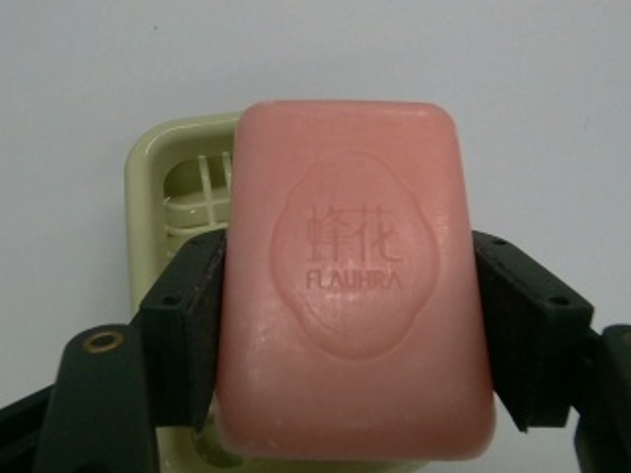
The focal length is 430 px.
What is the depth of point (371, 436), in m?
0.07
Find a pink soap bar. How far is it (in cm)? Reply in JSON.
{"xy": [353, 381], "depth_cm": 7.6}
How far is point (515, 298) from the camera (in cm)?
7.5
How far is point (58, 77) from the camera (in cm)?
19.2
